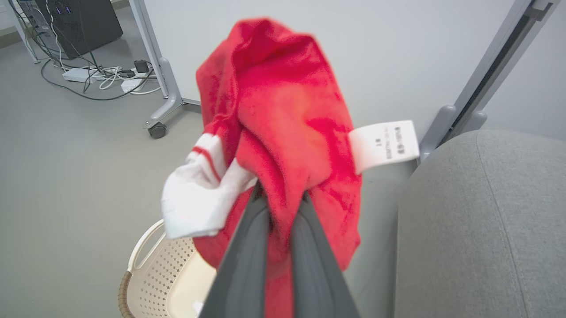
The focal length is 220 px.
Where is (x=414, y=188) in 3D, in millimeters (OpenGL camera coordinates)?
(267, -63, -429)

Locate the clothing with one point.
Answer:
(283, 110)

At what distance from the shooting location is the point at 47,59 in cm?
135.2

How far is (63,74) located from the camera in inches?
46.46

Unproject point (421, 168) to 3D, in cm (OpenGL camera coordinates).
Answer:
(29.0, -2.2, -44.0)

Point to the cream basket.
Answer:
[150,274]

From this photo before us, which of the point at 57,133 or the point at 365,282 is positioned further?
the point at 57,133

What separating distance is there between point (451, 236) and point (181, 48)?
0.861m

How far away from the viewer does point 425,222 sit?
0.341 meters

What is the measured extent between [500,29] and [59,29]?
81.45 inches

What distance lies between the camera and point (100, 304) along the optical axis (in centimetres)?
44.5

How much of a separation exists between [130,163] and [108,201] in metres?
0.153

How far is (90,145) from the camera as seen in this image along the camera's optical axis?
0.794m

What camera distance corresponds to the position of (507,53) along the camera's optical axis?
45.2cm

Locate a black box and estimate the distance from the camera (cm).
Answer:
(80,22), 130.3 cm

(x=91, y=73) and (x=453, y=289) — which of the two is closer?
(x=453, y=289)

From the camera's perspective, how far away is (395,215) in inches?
23.73

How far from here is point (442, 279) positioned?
254mm

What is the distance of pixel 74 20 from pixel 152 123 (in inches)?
48.42

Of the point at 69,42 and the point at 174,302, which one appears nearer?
the point at 174,302
